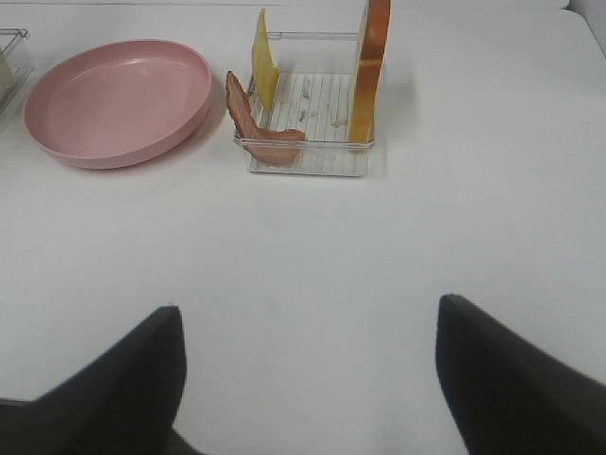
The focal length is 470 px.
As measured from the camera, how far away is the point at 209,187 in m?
0.47

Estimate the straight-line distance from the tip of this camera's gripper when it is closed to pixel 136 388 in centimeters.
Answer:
4.4

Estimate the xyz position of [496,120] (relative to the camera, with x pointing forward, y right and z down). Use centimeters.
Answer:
(51.4, 20.9, -9.6)

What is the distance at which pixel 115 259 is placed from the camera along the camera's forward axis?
422 mm

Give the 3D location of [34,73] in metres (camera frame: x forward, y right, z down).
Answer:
(0.608, -0.341, -0.173)

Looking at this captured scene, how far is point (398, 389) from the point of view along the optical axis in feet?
1.11

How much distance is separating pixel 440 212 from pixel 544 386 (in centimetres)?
37.3

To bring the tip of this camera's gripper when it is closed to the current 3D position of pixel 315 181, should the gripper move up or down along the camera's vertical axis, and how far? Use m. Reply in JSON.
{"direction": "up", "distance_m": 0.060}

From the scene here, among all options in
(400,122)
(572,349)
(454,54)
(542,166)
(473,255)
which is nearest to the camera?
(572,349)

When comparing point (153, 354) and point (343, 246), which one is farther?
point (343, 246)

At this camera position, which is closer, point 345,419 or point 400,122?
point 345,419

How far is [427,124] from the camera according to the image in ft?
1.69

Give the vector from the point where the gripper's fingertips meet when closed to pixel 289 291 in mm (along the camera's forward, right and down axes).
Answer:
(272, -11, 36)

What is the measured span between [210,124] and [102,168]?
12.4 centimetres

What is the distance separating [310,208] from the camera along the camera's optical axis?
0.45m

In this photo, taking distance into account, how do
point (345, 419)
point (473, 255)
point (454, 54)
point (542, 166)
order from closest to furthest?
point (345, 419)
point (473, 255)
point (542, 166)
point (454, 54)

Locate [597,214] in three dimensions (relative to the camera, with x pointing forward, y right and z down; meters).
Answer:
(0.429, 0.264, 0.004)

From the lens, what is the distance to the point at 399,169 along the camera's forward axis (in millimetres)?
476

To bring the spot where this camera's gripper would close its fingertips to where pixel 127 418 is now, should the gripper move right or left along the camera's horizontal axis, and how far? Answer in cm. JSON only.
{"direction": "left", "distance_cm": 3.1}

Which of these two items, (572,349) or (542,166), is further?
(542,166)

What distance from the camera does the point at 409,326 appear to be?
36.8 cm

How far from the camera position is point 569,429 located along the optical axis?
66mm

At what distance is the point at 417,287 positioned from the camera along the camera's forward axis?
1.277 ft

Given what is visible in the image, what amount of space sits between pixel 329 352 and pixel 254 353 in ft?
0.19

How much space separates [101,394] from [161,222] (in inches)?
15.04

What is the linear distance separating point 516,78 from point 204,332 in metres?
0.45

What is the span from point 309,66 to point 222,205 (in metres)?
0.23
